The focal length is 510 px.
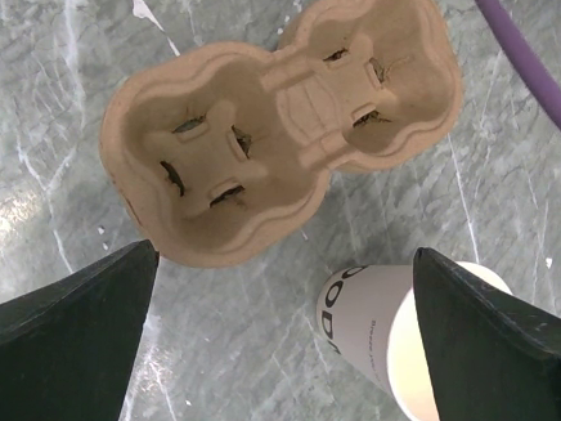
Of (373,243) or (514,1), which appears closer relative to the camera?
(373,243)

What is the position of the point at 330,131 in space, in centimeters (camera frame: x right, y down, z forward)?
(2.8, -4.3, 27.7)

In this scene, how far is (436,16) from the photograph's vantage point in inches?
11.82

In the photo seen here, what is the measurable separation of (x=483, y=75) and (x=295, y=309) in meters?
0.25

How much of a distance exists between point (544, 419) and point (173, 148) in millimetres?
246

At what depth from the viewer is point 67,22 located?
291mm

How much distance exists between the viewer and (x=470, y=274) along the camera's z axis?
0.389 feet

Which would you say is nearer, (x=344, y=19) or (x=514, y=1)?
(x=344, y=19)

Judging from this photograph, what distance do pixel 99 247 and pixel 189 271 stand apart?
55 mm

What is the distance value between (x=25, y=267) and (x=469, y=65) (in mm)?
351

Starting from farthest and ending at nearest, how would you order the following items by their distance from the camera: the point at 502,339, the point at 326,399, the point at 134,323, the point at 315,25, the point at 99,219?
the point at 326,399 → the point at 99,219 → the point at 315,25 → the point at 134,323 → the point at 502,339

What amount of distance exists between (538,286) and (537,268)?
0.02 metres

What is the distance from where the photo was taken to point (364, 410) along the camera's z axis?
367mm

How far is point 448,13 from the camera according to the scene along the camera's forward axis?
1.290 ft

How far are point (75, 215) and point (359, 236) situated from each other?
0.19 metres

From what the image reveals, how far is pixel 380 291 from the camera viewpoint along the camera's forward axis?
0.28 m

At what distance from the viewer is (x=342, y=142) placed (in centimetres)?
28.7

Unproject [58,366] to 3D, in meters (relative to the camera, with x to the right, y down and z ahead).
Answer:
(-0.041, 0.029, 0.096)

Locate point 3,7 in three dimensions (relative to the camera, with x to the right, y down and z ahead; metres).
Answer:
(-0.153, -0.112, 0.279)

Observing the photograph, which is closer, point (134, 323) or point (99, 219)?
point (134, 323)

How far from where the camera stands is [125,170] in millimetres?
238

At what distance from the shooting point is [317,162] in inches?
10.97

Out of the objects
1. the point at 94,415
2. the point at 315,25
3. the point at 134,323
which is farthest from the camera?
the point at 315,25
